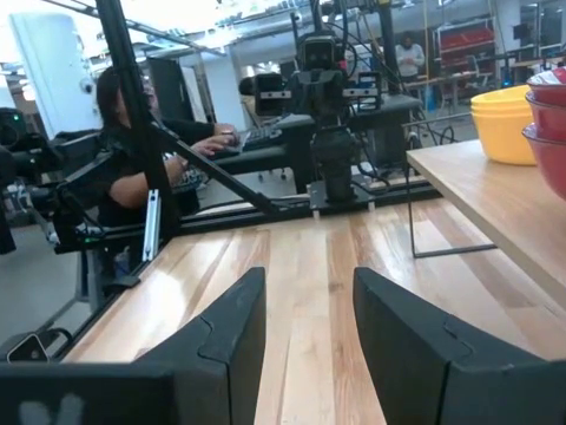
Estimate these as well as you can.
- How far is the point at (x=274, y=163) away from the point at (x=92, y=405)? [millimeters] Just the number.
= 1269
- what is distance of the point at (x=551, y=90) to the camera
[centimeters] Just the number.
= 18
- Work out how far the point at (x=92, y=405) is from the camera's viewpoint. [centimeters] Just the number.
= 4
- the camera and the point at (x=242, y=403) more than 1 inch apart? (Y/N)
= Y
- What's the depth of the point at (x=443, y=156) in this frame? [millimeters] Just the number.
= 427
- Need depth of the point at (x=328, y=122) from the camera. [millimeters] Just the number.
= 704
